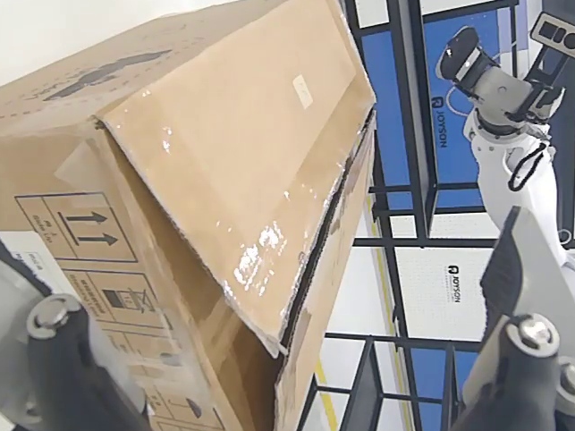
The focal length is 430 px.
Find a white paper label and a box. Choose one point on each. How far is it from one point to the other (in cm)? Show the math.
White paper label: pixel (27, 246), depth ≈ 16.3 cm
Box: pixel (178, 174), depth ≈ 14.2 cm
Difference in the image plane ≈ 7.0 cm
Depth difference = 16.3 - 14.2 = 2.1 cm
Total distance = sqrt(difference in the image plane^2 + depth difference^2) = sqrt(7.0^2 + 2.1^2) = 7.3 cm
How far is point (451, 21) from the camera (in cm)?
272.9
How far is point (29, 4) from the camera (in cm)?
28.5
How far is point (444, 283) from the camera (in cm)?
344.1
